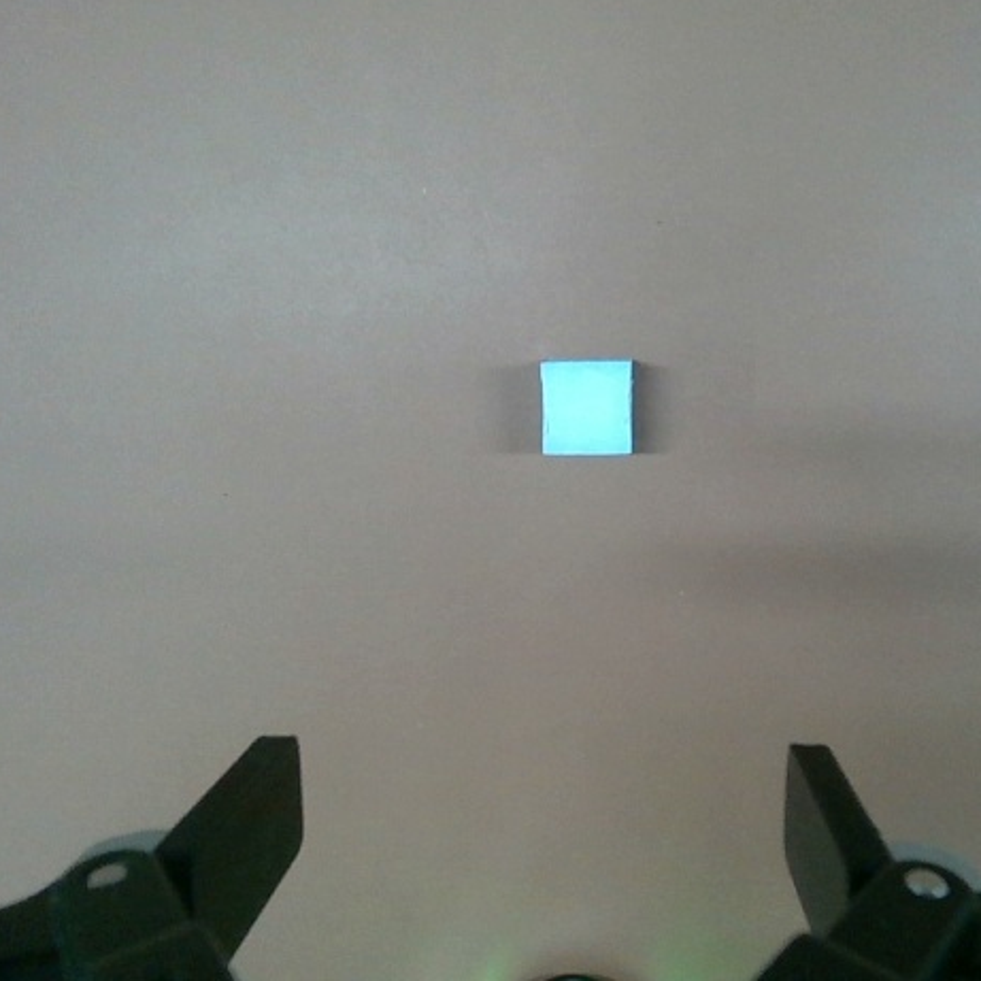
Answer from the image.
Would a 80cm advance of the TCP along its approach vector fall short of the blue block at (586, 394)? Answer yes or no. no
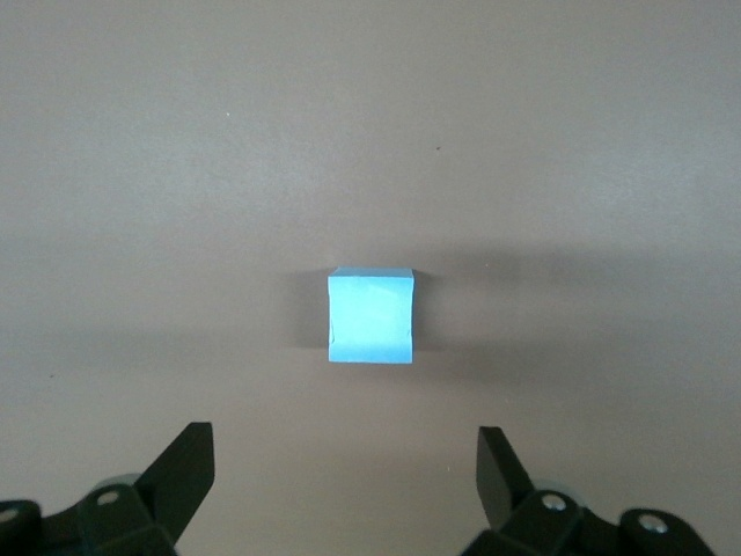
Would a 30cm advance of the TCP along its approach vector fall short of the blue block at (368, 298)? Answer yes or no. no
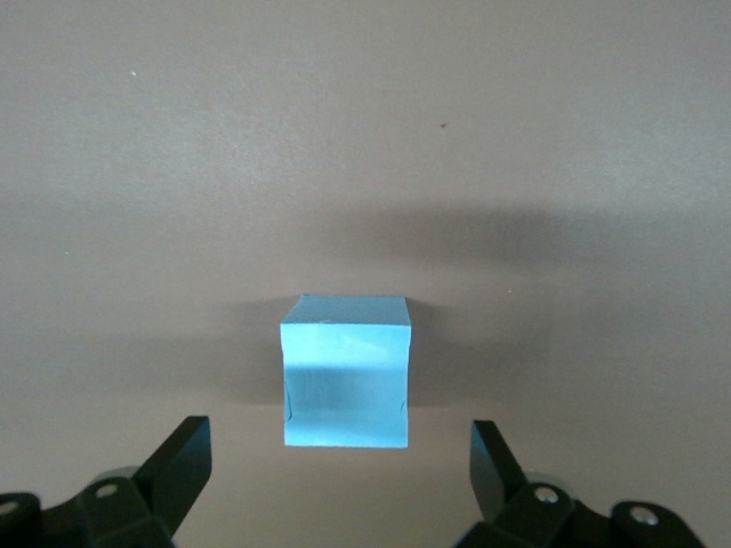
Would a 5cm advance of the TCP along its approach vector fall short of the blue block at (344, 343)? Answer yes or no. no
